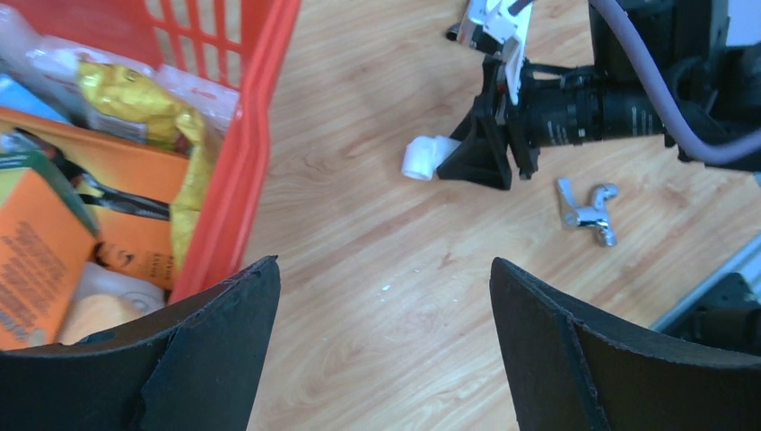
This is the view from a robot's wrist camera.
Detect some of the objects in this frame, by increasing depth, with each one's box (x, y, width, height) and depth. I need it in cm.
- orange box: [0, 152, 97, 198], 21.3 cm
- yellow plastic package: [79, 61, 143, 210], 23.2 cm
- red plastic basket: [0, 0, 300, 303], 24.4 cm
- orange box: [0, 109, 188, 181], 26.7 cm
- silver metal faucet: [557, 178, 61, 69], 46.7 cm

